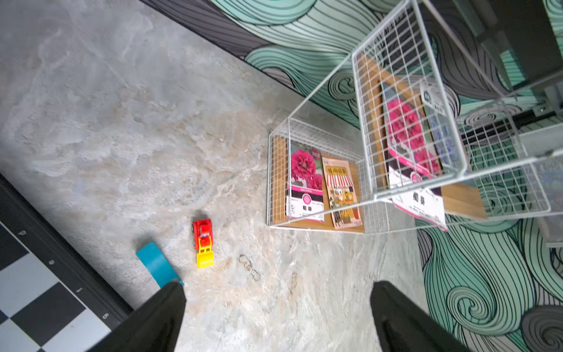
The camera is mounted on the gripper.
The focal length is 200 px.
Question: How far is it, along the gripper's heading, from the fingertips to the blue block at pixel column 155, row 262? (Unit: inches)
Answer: Looks like 5.6 in.

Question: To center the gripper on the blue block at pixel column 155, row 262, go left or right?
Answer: Confirmed: left.

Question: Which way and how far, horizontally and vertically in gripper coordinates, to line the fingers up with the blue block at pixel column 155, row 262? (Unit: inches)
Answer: The gripper should go 7.0 in to the left and 5.5 in down.

